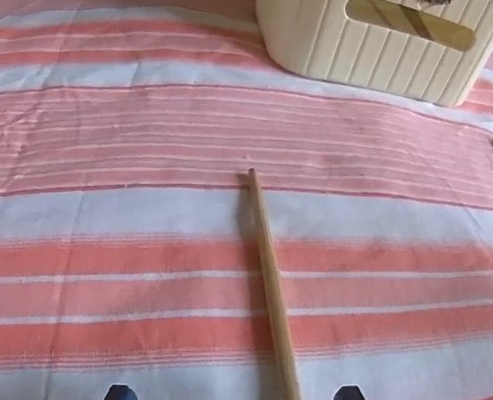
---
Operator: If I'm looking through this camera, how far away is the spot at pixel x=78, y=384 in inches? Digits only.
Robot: 5.0
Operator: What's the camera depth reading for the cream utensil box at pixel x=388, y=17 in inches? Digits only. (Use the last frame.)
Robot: 9.9
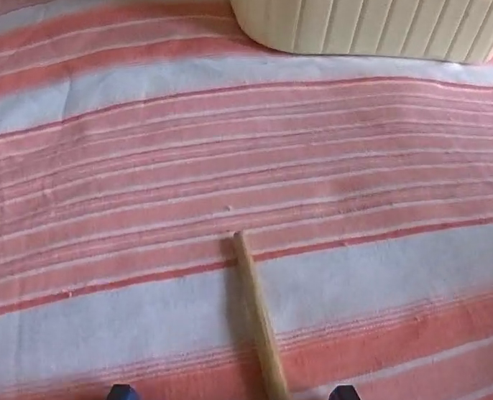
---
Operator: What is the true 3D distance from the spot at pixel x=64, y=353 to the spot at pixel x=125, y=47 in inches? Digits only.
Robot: 5.8
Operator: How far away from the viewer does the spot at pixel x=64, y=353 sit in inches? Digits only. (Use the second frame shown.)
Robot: 4.7
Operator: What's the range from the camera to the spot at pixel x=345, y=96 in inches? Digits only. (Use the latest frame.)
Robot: 7.6
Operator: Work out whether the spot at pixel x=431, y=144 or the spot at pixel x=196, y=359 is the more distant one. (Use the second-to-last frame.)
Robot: spot at pixel x=431, y=144
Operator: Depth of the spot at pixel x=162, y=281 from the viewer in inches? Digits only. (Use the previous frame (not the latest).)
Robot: 6.3
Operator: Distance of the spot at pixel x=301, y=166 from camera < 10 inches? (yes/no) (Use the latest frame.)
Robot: yes
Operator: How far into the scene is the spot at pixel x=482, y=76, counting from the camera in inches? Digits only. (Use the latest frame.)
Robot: 8.8
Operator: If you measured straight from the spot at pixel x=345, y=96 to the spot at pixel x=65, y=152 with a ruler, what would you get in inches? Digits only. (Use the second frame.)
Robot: 4.8
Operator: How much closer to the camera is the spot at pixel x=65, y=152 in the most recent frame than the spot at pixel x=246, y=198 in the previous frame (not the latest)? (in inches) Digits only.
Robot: 1.3
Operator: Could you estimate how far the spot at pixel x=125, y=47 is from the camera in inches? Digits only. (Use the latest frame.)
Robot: 8.0
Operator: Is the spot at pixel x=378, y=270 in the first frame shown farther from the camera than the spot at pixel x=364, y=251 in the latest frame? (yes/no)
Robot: yes
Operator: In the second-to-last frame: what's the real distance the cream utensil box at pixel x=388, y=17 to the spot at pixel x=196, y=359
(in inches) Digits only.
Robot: 9.0
